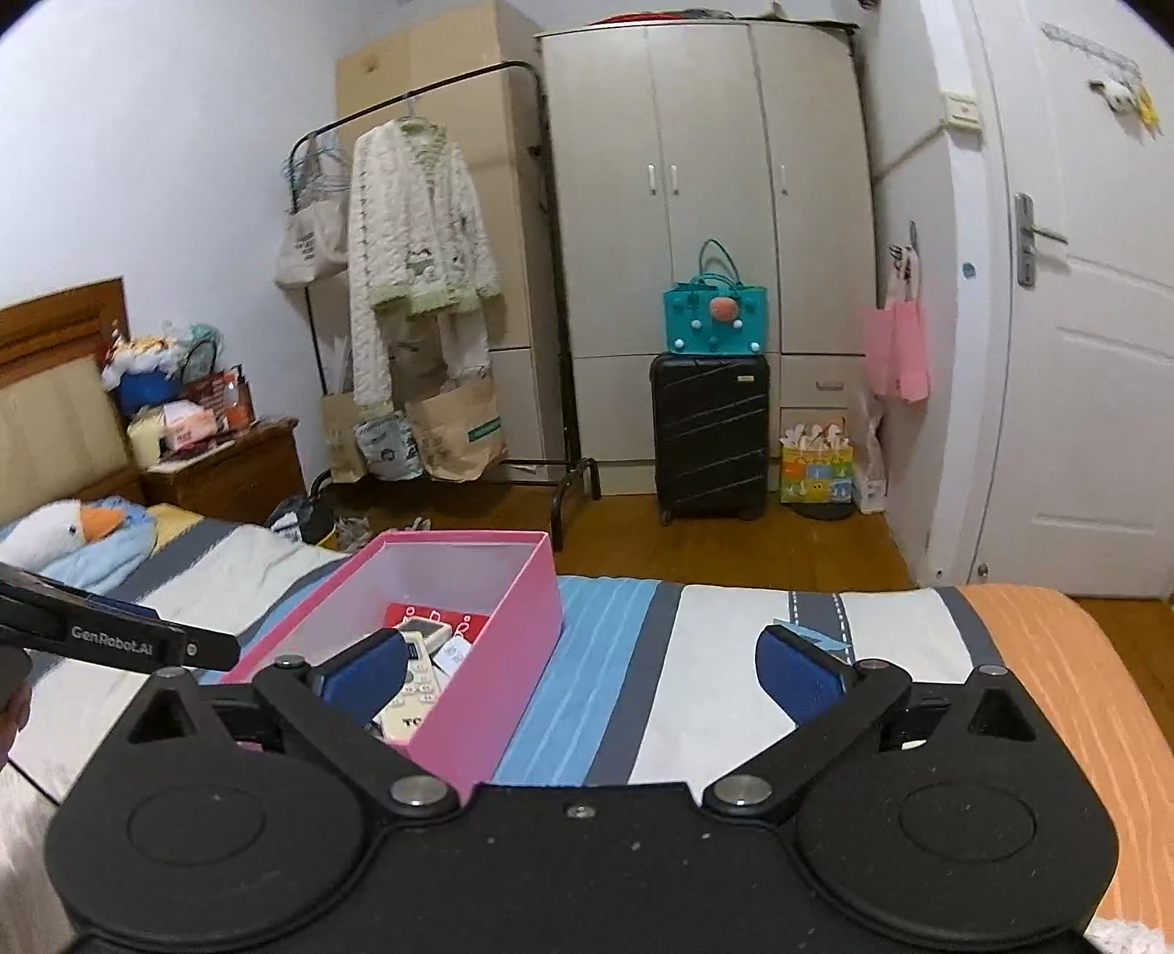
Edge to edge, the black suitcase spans 0.35 metres.
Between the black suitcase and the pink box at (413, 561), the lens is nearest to the pink box.
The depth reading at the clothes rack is 1.76 metres.
